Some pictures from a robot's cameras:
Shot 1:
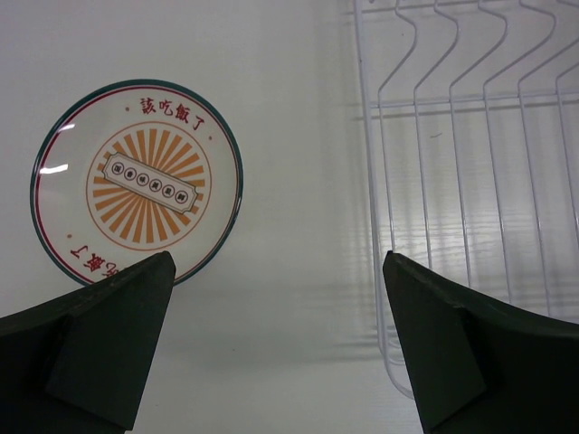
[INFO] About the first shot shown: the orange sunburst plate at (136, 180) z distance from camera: 34 centimeters
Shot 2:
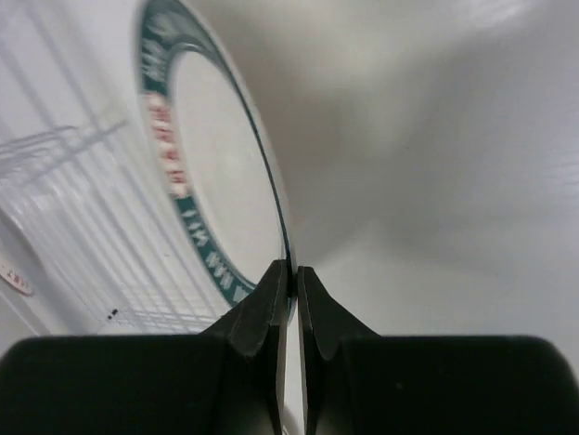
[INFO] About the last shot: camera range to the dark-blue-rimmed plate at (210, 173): 24 centimeters
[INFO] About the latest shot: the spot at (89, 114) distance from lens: 30 centimeters
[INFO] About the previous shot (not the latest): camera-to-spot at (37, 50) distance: 37 centimeters
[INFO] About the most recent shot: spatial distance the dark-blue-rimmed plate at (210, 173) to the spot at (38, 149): 25 centimeters
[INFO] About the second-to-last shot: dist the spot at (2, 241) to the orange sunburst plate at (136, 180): 15 centimeters
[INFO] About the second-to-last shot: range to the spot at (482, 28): 34 centimeters
